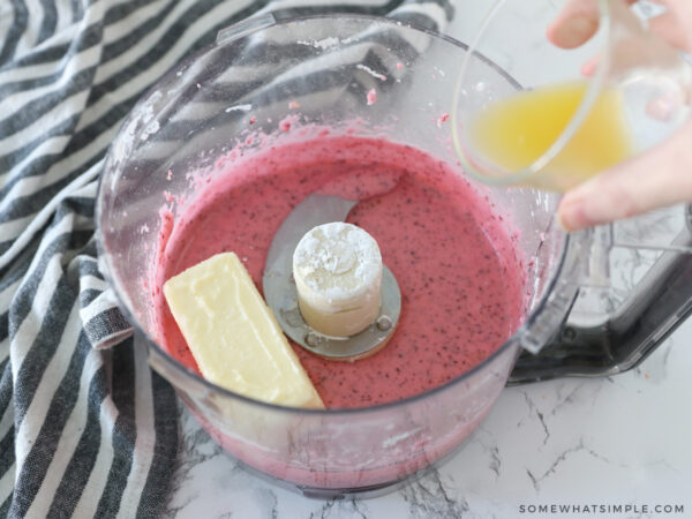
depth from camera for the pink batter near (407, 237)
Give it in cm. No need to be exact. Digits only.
59
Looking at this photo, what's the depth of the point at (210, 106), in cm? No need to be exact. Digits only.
59
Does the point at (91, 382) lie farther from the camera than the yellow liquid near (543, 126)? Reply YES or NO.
YES
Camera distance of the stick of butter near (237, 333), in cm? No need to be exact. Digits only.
52
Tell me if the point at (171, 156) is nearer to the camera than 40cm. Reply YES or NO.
NO
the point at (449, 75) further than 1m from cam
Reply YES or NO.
NO
